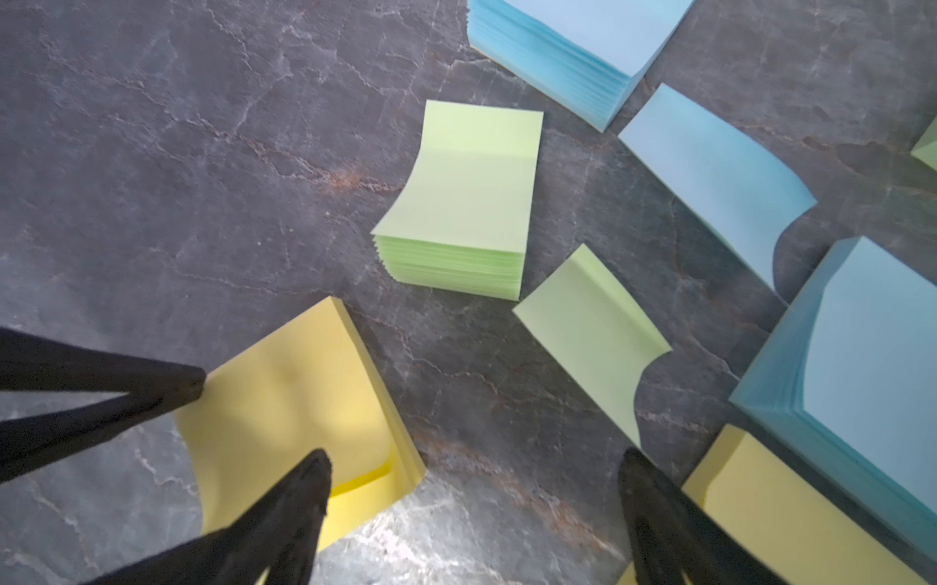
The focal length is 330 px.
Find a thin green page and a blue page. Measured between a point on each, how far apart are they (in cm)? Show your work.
Thin green page: at (580, 313), depth ≈ 13.5 cm
Blue page: at (740, 189), depth ≈ 13.4 cm
Difference across the image ≈ 8.0 cm
Depth difference = 13.5 - 13.4 = 0.1 cm
Straight-line distance = √(difference across the image² + depth difference²) = √(8.0² + 0.1²) = 8.0 cm
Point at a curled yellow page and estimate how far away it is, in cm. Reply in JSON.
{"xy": [327, 413], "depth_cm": 12.9}
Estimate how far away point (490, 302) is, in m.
0.14
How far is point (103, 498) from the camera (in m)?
0.14
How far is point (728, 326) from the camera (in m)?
0.13
